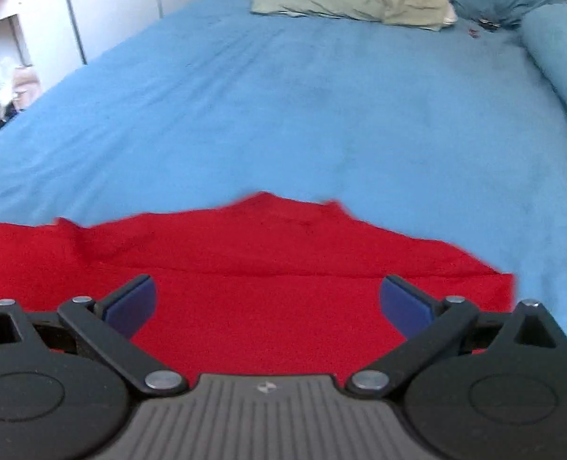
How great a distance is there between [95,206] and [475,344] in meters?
0.48

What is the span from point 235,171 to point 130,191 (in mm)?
152

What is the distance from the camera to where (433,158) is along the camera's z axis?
1.622 feet

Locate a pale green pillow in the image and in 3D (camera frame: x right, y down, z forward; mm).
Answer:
[355,0], at (227, -688, 878)

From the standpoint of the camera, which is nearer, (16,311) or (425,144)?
(16,311)

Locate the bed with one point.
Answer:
(308, 103)

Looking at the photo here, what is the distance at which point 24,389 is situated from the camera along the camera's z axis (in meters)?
0.05

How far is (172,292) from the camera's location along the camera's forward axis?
0.34 m

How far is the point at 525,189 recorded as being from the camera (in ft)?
1.42

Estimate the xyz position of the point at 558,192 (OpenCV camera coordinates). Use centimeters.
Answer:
(43.2, -5.0, 42.1)

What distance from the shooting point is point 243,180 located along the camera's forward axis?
0.47 metres

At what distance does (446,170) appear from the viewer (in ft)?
1.55

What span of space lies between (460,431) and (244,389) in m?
0.04

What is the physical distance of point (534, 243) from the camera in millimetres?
366

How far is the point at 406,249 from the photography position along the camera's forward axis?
0.37 metres

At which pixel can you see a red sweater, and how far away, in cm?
[261, 273], 35.7 cm

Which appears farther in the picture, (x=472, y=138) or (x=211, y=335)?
(x=472, y=138)

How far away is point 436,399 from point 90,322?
0.08 metres

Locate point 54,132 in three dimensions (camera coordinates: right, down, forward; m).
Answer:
(-0.452, -0.188, 0.568)
